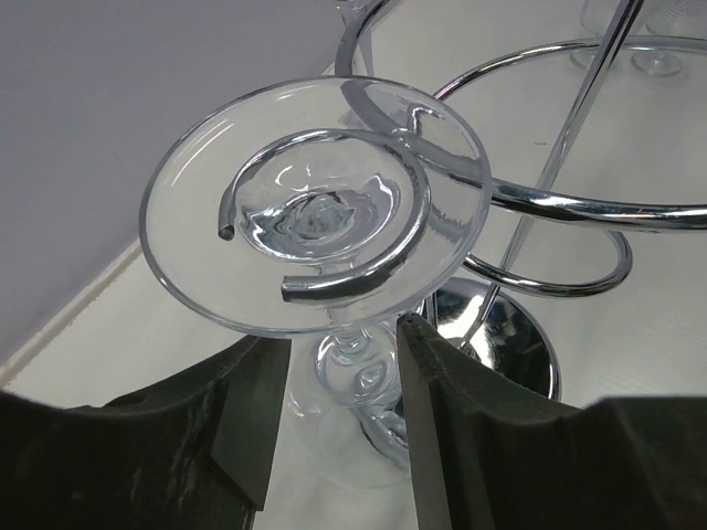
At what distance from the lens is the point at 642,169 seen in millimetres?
425

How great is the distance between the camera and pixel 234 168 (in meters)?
0.097

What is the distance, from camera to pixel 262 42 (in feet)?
1.418

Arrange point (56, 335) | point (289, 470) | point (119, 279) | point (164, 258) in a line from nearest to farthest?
point (164, 258) < point (289, 470) < point (56, 335) < point (119, 279)

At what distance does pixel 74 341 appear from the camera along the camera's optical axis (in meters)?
0.335

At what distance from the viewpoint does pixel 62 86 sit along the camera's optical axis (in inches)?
11.16

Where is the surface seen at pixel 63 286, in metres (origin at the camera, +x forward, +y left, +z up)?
(0.349, 0.239, -0.013)

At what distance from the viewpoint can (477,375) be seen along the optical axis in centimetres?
8.8

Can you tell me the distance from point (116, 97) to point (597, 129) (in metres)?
0.462

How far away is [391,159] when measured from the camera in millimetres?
95

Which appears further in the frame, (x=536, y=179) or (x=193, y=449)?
(x=536, y=179)

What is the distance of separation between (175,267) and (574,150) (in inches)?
18.15

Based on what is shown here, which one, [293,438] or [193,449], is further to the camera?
[293,438]

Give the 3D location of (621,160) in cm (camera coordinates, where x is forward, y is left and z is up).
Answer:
(43.3, -26.8, 11.1)

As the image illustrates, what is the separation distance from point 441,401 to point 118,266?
0.374 metres

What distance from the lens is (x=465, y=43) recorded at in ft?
1.866

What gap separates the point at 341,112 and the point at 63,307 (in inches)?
13.86

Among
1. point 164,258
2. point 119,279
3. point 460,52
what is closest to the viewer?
point 164,258

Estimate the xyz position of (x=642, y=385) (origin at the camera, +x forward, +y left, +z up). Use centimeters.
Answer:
(30.3, -20.2, -8.2)

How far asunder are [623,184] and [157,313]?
1.444 feet

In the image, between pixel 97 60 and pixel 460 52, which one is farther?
pixel 460 52

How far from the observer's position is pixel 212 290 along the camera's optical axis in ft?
0.263

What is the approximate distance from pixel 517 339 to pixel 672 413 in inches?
11.30
